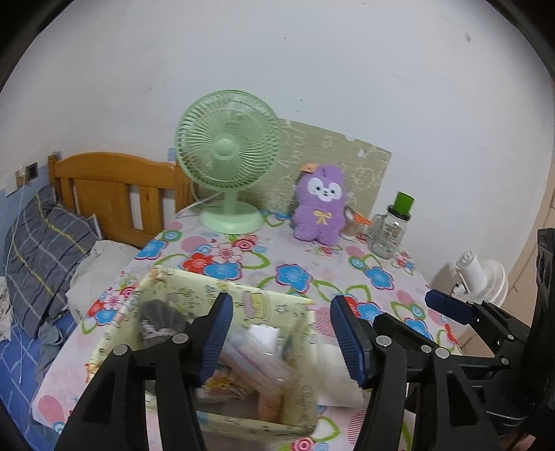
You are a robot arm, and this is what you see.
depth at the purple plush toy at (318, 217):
52.2 cm.
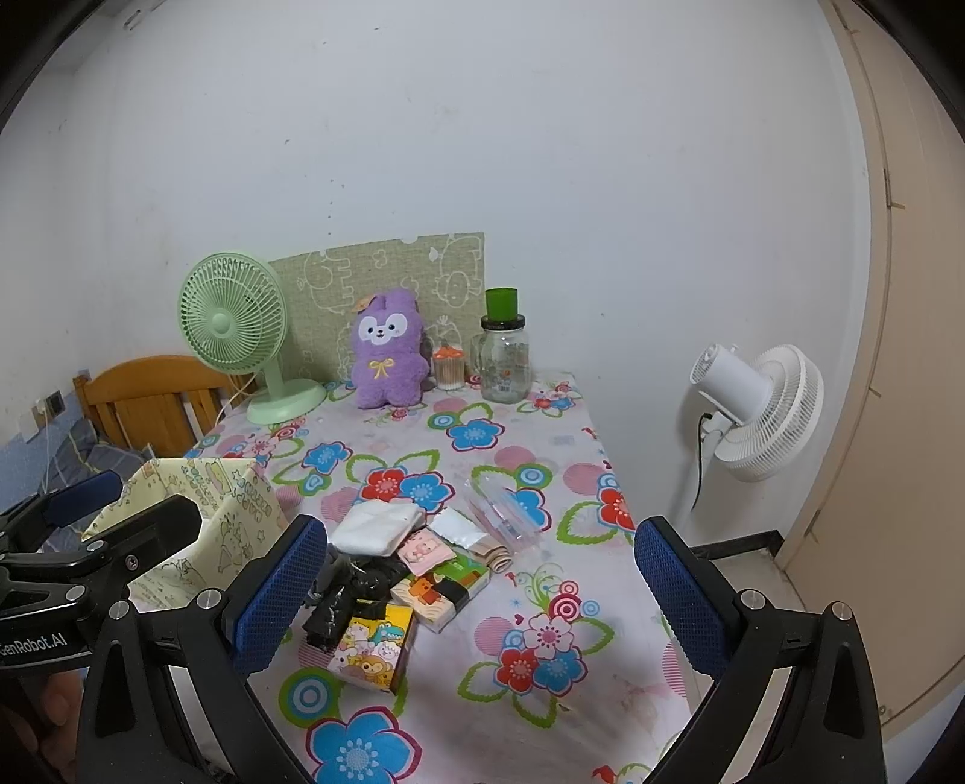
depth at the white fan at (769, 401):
53.1 cm.
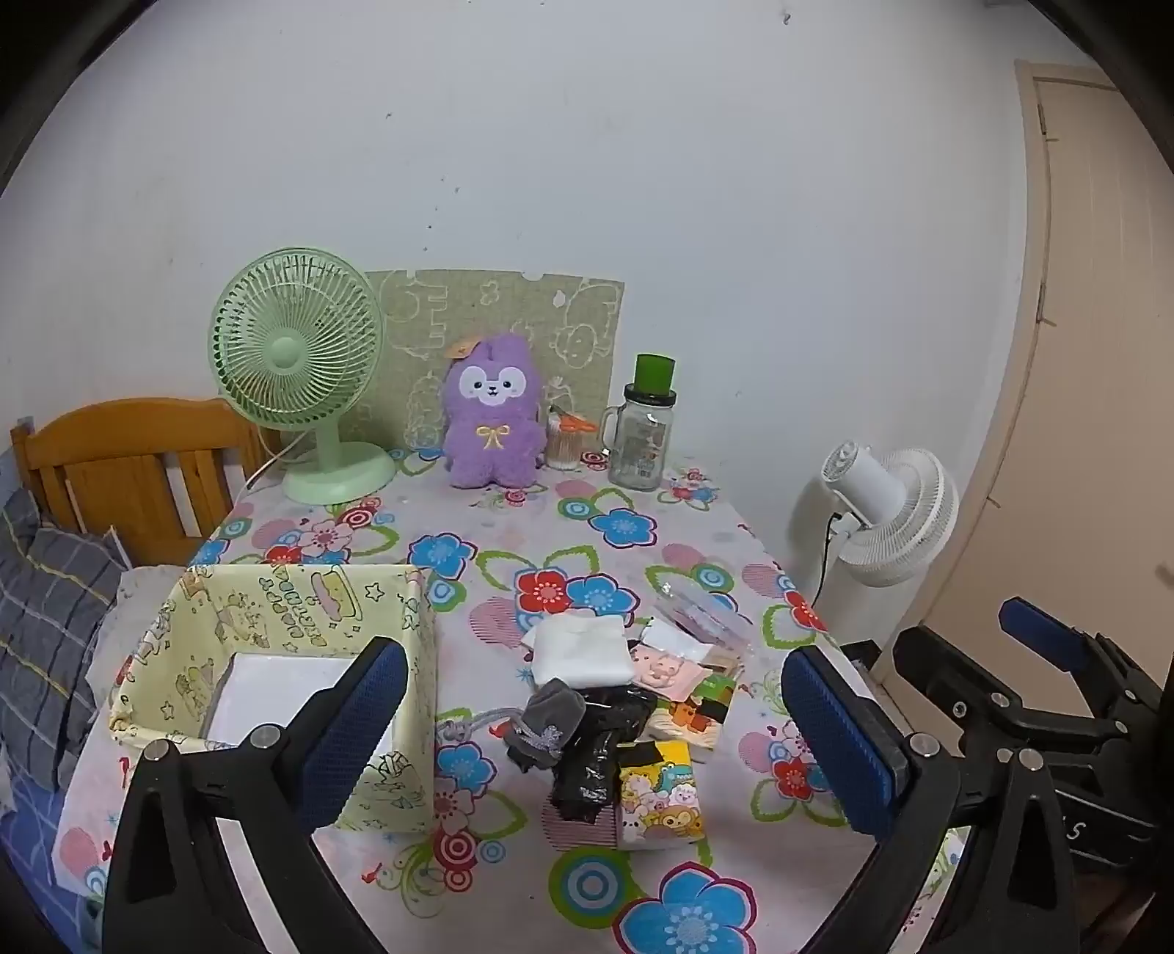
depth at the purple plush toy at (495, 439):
57.4 cm.
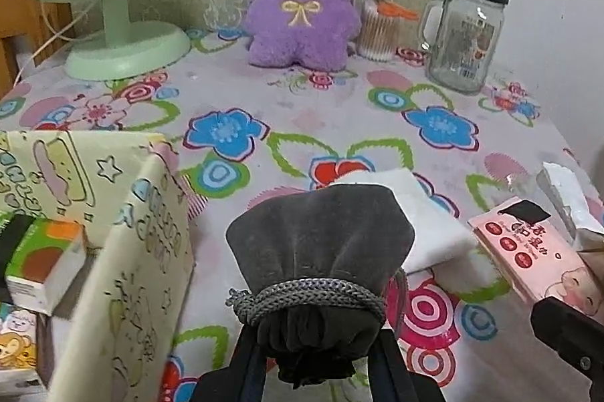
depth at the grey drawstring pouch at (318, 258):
11.4 cm.
